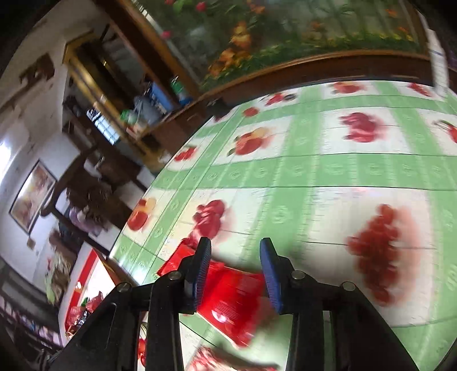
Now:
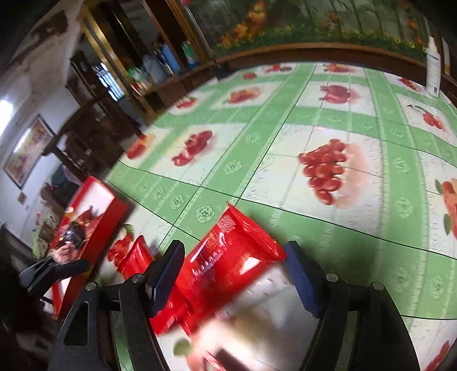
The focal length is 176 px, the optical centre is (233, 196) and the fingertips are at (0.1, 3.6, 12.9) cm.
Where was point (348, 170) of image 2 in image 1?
[403, 252]
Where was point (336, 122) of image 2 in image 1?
[376, 174]
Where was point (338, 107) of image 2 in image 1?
[370, 147]
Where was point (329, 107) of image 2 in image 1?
[360, 149]
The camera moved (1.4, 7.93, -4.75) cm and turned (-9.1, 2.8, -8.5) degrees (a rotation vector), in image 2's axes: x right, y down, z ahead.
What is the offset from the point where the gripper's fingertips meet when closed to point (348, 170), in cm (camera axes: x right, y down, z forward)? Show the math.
Same point in image 1: (403, 252)
Lens distortion: too large to triangulate
Estimated depth ≈ 15.3 cm
Right of the camera ≈ 11.9 cm
Down from the camera ≈ -2.7 cm
From the fingertips = (right, down, depth) − fingertips = (11.9, -2.7, 15.3) − (0.1, 3.6, 12.9) = (11.8, -6.3, 2.4) cm
Between the fingers? no
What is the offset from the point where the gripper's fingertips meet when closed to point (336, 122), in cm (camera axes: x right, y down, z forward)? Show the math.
Same point in image 1: (376, 174)
Lens distortion: too large to triangulate
Estimated depth ≈ 20.0 cm
Right of the camera ≈ 14.5 cm
Down from the camera ≈ -10.5 cm
From the fingertips = (right, down, depth) − fingertips = (14.5, -10.5, 20.0) − (0.1, 3.6, 12.9) = (14.4, -14.1, 7.1) cm
Between the fingers? no
